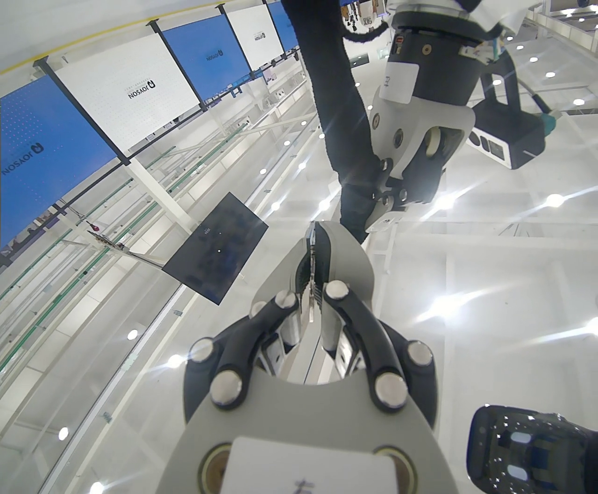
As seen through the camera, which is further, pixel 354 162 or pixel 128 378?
pixel 128 378

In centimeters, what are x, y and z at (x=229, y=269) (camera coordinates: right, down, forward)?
(-101.9, 42.3, 303.0)

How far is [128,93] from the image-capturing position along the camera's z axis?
2.319 metres

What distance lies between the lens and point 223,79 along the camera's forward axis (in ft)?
11.004

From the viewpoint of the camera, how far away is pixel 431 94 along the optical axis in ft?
0.419

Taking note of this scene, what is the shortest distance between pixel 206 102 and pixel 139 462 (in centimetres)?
597.9

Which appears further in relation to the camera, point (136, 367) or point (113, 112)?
point (136, 367)

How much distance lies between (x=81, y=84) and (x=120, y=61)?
1.661ft

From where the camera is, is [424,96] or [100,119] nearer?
[424,96]

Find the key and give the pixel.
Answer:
(311, 306)

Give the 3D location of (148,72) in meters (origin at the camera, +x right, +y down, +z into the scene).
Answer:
(-1.846, -1.947, 2.453)

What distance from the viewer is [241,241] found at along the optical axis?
3.224 meters

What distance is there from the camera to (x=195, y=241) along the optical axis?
284.3 cm

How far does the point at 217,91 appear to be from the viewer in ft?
10.875

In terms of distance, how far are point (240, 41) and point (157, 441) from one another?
6873 millimetres

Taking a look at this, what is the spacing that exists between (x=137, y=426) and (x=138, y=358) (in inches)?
61.68

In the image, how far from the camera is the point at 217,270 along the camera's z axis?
2936 millimetres

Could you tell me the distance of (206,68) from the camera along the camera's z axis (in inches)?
122.19
